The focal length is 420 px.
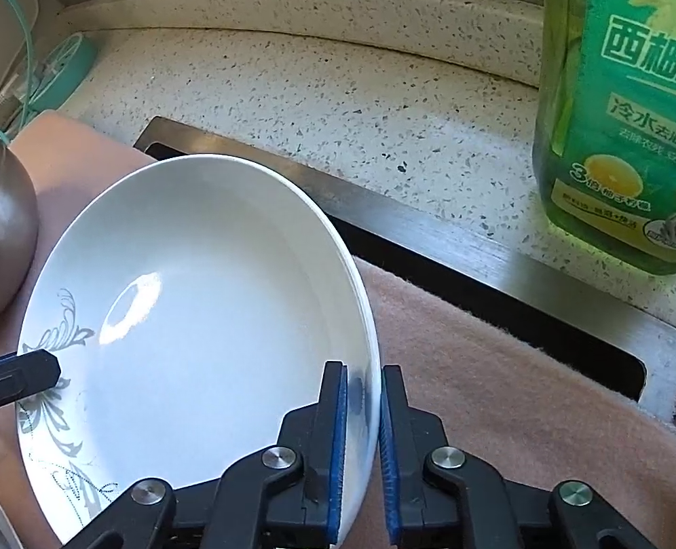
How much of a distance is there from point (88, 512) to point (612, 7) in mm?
240

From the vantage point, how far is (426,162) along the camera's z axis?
20.1 cm

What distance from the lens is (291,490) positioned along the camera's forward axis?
0.071m

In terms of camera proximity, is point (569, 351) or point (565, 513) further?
point (569, 351)

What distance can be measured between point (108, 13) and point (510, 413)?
534 millimetres

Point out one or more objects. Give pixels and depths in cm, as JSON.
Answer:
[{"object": "speckled counter", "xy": [354, 99], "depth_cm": 22.9}]

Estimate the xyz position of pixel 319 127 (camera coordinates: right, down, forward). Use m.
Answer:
(-0.011, -0.084, 0.230)

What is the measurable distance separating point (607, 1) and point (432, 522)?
109mm

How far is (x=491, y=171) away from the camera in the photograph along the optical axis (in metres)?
0.188

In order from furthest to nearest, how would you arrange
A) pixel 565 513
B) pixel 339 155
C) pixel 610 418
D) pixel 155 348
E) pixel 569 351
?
pixel 339 155 → pixel 155 348 → pixel 569 351 → pixel 610 418 → pixel 565 513

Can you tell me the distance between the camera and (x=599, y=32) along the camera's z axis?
69mm

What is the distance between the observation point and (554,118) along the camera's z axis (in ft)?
0.365

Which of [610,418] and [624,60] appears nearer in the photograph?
[624,60]

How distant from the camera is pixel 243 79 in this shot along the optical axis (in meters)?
0.269

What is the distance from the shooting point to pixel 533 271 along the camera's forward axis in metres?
0.164

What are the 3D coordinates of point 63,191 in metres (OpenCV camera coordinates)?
(-0.198, -0.059, 0.250)

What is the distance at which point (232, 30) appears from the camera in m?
0.298

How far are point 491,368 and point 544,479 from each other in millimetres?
43
